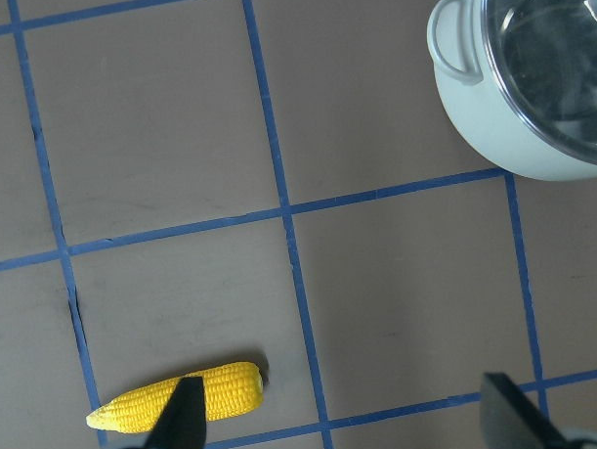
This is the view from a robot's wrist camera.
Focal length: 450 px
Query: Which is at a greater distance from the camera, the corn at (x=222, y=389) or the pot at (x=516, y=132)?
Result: corn
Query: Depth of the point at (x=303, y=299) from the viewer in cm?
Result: 48.1
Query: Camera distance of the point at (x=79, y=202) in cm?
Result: 47.5
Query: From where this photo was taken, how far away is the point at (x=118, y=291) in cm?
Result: 48.1
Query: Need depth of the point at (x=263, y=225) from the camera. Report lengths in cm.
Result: 47.6
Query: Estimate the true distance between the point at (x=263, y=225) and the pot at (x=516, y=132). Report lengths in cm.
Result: 25.3
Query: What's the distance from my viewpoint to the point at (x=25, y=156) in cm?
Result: 47.2
